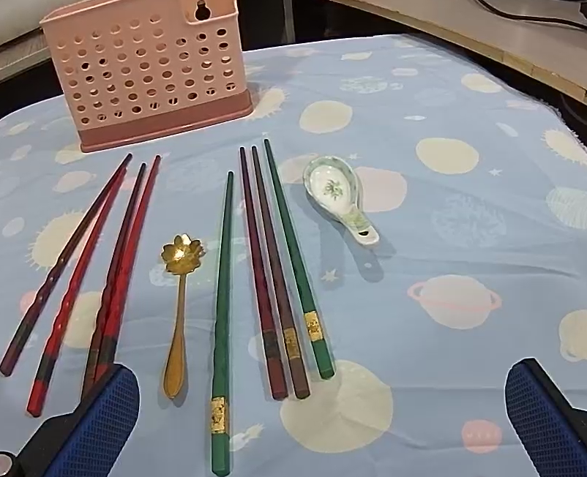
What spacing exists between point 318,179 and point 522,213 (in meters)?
0.151

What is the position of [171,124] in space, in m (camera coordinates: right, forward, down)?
(-0.122, 0.431, -0.113)

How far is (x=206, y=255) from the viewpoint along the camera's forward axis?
298mm

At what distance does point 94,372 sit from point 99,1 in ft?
1.177

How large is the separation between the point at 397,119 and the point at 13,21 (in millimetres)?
692

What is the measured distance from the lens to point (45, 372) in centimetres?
23.4

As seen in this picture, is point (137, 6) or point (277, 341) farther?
point (137, 6)

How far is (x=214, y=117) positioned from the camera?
437 mm

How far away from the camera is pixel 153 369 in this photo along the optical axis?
0.235 m

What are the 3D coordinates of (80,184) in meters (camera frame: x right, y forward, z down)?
(-0.196, 0.383, -0.049)

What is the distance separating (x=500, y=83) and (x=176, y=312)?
1.423ft

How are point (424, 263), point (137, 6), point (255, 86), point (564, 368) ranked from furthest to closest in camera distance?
point (255, 86) > point (137, 6) > point (424, 263) > point (564, 368)

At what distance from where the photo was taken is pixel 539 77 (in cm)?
42.3

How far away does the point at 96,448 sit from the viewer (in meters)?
0.086

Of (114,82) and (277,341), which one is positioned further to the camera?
(114,82)

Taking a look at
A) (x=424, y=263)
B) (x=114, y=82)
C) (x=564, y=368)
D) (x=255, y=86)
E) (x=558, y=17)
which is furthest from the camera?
(x=558, y=17)

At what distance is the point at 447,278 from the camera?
0.854 feet

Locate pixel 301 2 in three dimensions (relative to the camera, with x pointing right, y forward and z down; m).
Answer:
(0.009, 0.826, -0.474)

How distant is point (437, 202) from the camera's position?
1.022ft

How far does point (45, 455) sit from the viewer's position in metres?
0.071

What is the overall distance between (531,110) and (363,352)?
33.5cm

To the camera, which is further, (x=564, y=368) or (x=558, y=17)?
(x=558, y=17)

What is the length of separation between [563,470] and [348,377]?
0.150 metres
